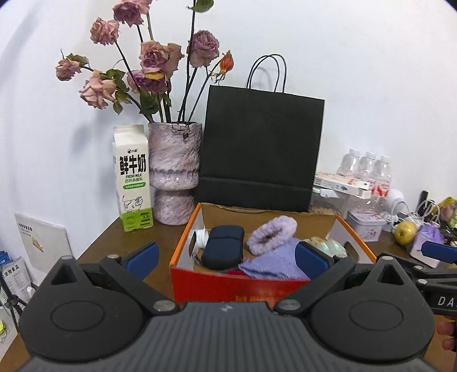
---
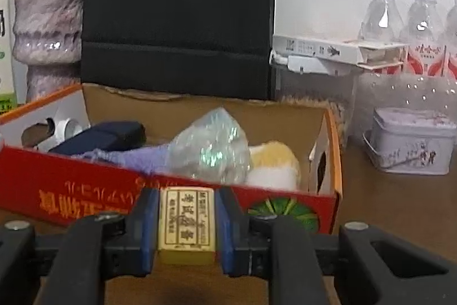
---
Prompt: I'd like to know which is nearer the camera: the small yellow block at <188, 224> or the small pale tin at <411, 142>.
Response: the small yellow block

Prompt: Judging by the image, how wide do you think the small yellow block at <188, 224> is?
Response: 1.5 centimeters

